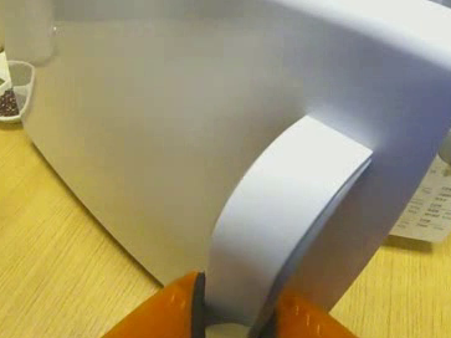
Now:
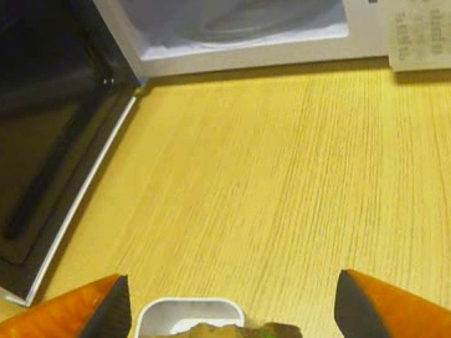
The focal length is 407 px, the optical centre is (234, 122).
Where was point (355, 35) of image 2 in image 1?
hidden
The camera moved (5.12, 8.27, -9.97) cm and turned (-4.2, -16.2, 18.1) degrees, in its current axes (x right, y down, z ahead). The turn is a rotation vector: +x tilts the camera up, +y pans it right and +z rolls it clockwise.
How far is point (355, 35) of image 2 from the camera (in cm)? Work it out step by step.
Match in image 1: hidden, so can't triangulate
Estimated depth ~ 38.9 cm
